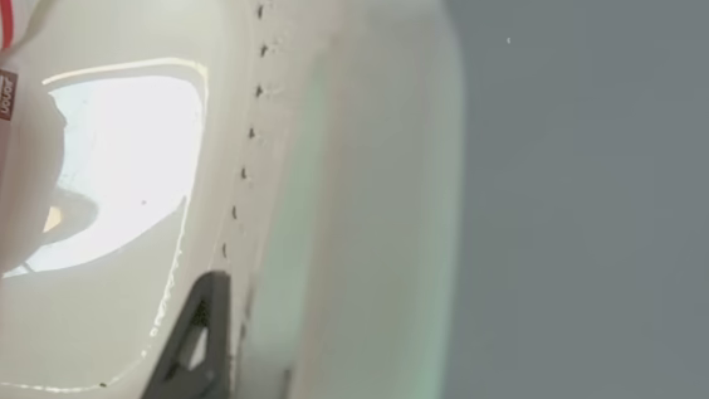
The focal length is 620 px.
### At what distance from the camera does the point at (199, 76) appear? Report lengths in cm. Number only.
24.2

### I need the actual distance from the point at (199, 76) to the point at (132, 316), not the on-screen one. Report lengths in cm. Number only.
9.9

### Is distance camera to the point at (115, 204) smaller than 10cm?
No.

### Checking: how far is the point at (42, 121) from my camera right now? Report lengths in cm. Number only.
22.8

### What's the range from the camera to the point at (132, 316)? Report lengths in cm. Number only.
23.7

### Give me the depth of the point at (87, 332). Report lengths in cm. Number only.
23.1

